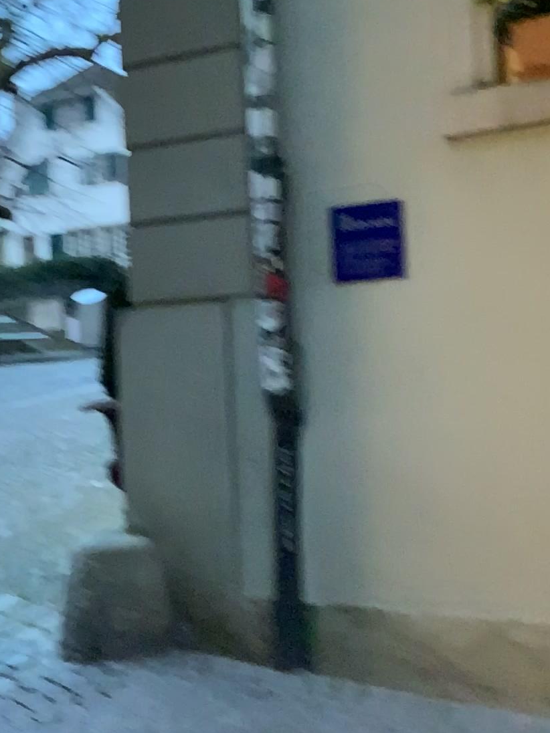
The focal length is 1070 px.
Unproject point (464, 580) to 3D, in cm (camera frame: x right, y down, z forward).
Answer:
(65, 74, 376)

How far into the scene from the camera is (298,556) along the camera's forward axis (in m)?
4.01

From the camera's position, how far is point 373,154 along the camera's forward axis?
12.6 feet

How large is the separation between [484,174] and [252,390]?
1.14 metres

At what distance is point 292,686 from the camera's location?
3763 millimetres

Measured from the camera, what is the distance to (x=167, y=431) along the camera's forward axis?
4222 mm

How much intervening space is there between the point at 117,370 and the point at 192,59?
127 cm

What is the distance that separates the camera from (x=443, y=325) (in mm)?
3759

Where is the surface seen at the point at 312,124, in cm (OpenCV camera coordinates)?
(14, -89, 394)

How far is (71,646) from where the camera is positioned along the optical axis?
13.1 ft

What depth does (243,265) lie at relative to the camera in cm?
407

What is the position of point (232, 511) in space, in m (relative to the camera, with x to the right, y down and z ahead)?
(-0.16, 0.55, 4.11)

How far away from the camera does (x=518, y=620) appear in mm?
3675

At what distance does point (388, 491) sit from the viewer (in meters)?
3.87
